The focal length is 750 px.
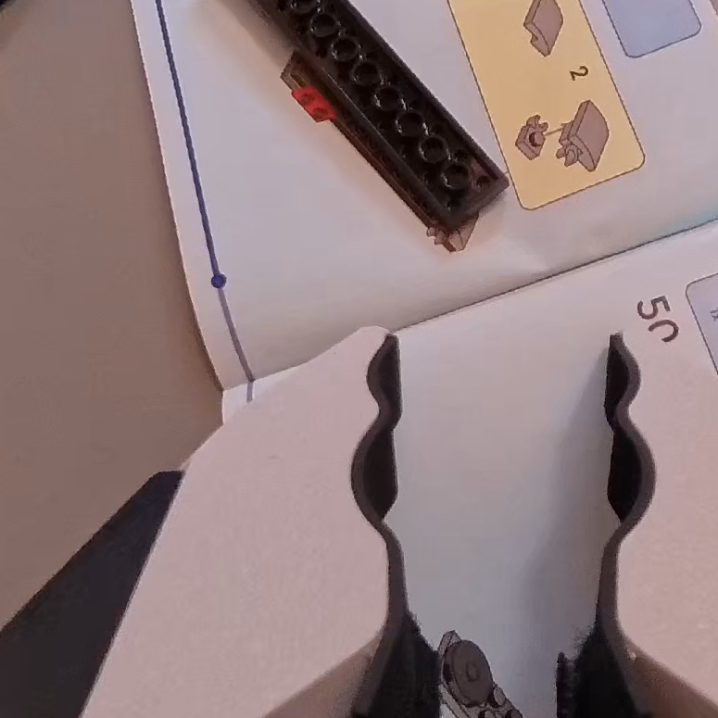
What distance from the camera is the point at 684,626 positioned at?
0.07 meters

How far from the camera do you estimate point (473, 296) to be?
0.514 feet

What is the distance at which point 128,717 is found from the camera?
69mm

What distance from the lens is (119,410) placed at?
17.5 cm

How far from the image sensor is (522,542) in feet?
0.46
